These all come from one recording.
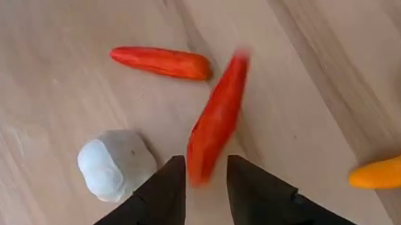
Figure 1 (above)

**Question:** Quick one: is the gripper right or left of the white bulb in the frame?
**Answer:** right

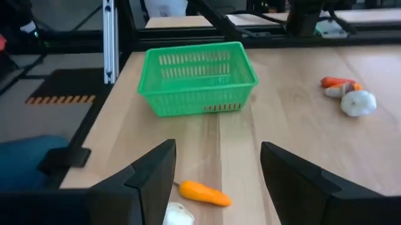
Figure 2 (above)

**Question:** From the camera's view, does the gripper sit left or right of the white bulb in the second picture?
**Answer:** left

